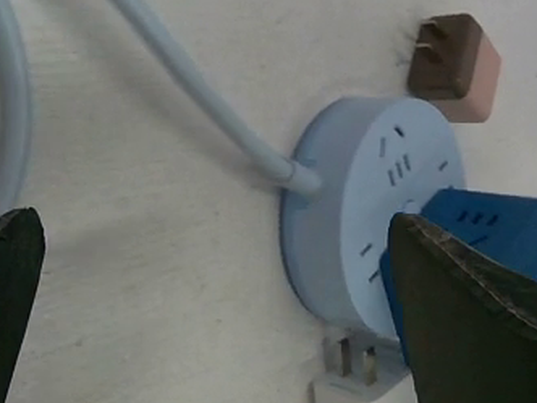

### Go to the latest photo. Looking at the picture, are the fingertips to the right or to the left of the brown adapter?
left

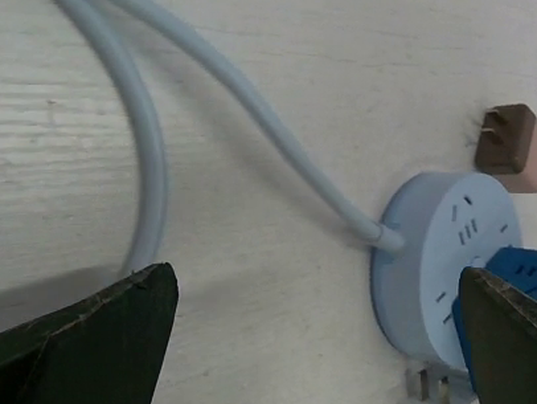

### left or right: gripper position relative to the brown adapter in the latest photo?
left

